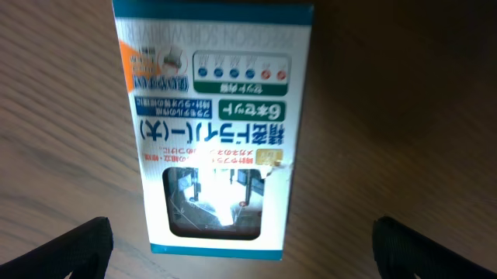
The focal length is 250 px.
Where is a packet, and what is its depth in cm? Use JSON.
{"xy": [214, 55], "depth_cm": 9.9}
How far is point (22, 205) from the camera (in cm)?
16.3
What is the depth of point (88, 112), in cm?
13.5
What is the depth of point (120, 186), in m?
0.154
